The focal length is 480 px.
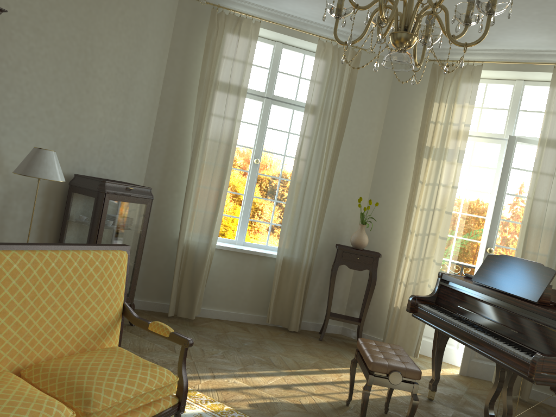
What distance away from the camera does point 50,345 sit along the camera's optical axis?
236 centimetres

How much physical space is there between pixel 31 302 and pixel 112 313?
0.52 meters

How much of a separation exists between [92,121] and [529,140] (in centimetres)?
456

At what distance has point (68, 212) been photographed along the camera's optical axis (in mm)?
4397

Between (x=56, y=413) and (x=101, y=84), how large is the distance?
3496mm

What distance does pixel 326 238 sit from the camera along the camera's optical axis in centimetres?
591

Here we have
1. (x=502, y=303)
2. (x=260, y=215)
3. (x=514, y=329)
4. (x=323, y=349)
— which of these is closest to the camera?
(x=514, y=329)

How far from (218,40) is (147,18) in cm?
75

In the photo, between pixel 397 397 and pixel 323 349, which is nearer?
pixel 397 397

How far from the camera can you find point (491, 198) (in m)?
5.59

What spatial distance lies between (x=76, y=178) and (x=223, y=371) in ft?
7.13

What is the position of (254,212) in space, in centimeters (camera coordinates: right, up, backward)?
(-29, -5, -598)

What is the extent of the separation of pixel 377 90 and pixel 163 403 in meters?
4.64

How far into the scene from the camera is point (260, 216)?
19.7 feet

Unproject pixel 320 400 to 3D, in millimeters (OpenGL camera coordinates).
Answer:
(342, -1543, -3861)

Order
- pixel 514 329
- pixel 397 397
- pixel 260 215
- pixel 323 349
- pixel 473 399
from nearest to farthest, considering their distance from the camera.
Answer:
pixel 514 329, pixel 397 397, pixel 473 399, pixel 323 349, pixel 260 215

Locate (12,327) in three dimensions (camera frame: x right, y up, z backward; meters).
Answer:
(-1.20, -0.54, -2.18)

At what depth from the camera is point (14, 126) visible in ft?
13.1

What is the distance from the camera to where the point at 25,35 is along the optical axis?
155 inches

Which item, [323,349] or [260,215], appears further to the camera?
[260,215]

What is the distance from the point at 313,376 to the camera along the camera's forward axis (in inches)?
172

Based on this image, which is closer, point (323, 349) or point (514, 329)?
point (514, 329)

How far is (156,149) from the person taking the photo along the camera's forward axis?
5.33m
